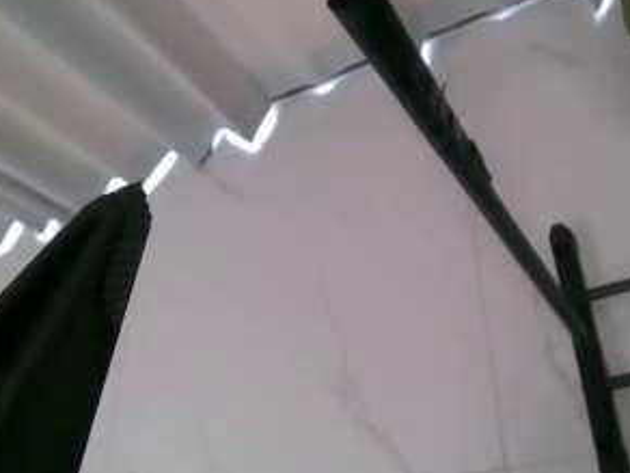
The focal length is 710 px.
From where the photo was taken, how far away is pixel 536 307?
3.596 ft

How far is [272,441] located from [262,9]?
2.747 feet

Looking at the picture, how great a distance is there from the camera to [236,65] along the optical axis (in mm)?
1534

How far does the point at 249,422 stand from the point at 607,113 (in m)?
0.842

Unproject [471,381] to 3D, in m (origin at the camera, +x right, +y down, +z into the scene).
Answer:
(0.251, 0.229, 1.098)

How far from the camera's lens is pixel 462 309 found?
1.161m

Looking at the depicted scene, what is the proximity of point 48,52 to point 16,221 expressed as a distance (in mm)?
632

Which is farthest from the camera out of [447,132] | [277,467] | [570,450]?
[277,467]

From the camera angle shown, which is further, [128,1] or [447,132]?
[128,1]

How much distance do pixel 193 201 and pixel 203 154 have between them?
0.120 m

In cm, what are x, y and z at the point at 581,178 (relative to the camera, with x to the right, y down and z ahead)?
(45.4, -9.9, 115.5)

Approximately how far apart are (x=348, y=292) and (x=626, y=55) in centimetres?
66.7

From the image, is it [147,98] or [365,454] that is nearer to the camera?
[365,454]

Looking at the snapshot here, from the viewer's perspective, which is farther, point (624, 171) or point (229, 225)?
point (229, 225)

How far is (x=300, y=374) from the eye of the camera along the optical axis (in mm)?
1270

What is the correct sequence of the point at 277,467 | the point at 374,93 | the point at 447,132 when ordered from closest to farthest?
the point at 447,132, the point at 277,467, the point at 374,93

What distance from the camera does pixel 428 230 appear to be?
1.272 metres

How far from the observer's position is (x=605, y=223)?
1.095m

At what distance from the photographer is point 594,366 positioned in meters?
0.967

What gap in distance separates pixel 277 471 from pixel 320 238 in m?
0.449

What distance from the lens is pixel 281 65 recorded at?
1.560 m

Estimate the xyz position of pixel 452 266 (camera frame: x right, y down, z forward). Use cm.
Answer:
(24.3, 5.3, 121.3)

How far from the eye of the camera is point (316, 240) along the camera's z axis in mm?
1399
